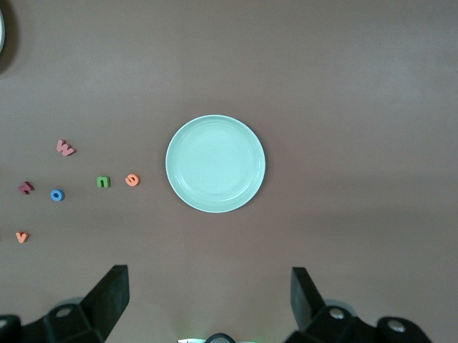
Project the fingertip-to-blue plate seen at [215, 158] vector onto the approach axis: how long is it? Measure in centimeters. about 41.2 cm
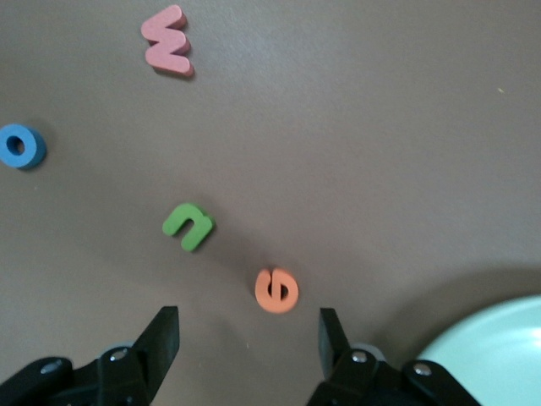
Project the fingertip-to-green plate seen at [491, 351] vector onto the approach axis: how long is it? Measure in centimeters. about 2.5 cm
